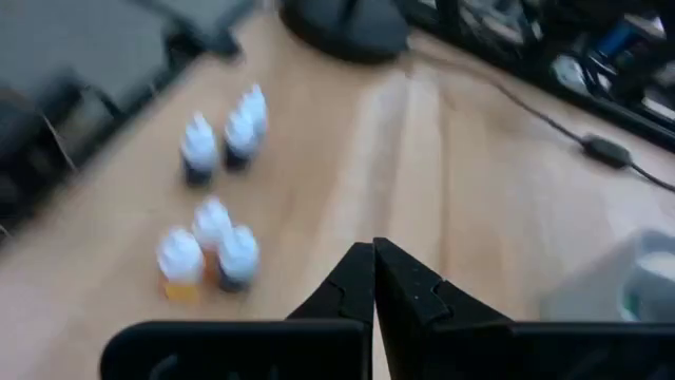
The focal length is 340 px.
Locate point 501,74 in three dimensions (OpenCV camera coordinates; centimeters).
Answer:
(22.5, -16.3, 47.5)

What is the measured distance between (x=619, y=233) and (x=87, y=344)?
42.9cm

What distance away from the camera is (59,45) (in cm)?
25.1

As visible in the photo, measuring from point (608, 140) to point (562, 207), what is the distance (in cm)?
18.1

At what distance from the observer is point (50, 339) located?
0.145 m

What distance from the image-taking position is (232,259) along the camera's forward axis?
0.155m

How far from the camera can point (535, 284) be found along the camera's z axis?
0.846 feet

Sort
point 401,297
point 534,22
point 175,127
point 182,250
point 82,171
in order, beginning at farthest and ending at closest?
point 534,22, point 175,127, point 82,171, point 182,250, point 401,297

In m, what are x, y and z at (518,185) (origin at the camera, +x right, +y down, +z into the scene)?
(0.172, -0.007, 0.329)

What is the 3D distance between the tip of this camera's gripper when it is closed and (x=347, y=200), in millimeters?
139

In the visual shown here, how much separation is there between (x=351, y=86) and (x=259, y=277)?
0.218 meters

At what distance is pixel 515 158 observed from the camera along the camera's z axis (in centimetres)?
35.7

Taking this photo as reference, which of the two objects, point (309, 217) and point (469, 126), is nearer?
point (309, 217)

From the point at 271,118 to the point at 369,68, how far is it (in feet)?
0.495

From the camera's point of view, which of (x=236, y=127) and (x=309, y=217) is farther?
(x=309, y=217)

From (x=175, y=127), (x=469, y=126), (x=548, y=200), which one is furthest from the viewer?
(x=469, y=126)

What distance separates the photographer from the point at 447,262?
0.796ft

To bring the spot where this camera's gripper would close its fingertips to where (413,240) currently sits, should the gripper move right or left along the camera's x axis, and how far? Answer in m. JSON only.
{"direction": "right", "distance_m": 0.042}

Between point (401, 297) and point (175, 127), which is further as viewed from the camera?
point (175, 127)

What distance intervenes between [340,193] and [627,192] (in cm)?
35.9

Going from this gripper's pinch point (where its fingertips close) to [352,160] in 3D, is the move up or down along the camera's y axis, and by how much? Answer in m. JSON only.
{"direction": "up", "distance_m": 0.043}

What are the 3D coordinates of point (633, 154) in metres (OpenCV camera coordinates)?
(0.393, -0.050, 0.456)

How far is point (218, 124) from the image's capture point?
0.823ft

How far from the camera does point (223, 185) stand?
22.0cm

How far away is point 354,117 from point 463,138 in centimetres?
11.8

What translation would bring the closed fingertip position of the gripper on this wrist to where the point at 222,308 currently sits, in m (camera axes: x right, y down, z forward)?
(-0.071, 0.041, 0.066)

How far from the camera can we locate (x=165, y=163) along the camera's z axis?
21.6 cm
